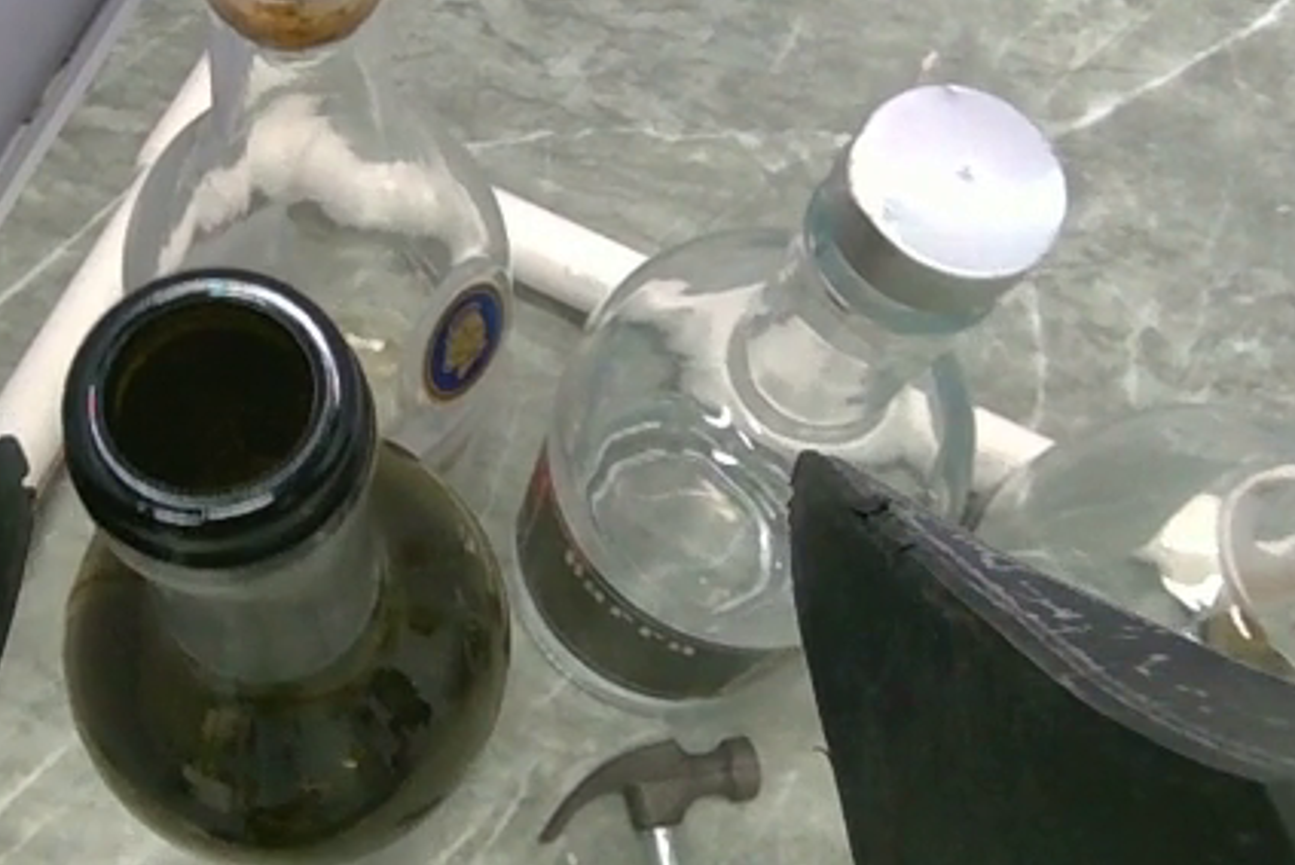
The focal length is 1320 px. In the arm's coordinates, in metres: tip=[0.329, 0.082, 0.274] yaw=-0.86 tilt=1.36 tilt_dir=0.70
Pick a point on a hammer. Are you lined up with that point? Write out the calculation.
Hammer: pixel (667, 835)
Spot straight below the gripper: (395, 586)
Gap right in the picture: about 0.084 m
Gap up in the picture: about -0.011 m
Picture right, in the arm's axes = (cos(yaw), sin(yaw)) = (cos(-0.86), sin(-0.86)) = (0.652, -0.758)
Picture up, in the arm's axes = (-sin(yaw), cos(yaw)) = (0.758, 0.652)
Move = gap right * picture right + gap up * picture up = 0.084 * (0.652, -0.758) + (-0.011) * (0.758, 0.652) = (0.046, -0.071) m
Target = tip + move = (0.329, 0.082) + (0.046, -0.071) = (0.375, 0.011) m
Distance to move = sqrt(0.046^2 + (-0.071)^2) = 0.085 m
Lined up (within 0.02 m)? 0.085 >= 0.02, so no
